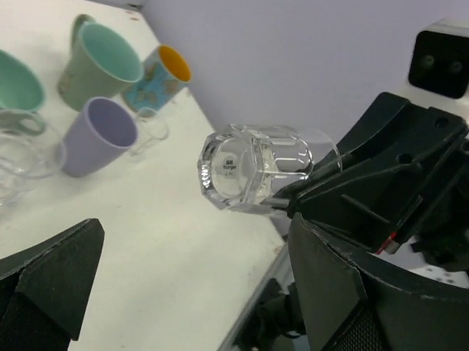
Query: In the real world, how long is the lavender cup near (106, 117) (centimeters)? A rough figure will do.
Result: About 12 centimeters.
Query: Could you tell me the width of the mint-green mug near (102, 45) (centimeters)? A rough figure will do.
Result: About 12 centimeters.
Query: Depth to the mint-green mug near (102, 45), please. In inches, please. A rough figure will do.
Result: About 20 inches.
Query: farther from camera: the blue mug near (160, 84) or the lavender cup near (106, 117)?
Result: The blue mug.
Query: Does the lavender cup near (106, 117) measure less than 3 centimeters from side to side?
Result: Nope.
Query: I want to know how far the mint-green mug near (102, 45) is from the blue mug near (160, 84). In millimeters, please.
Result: About 114 millimeters.
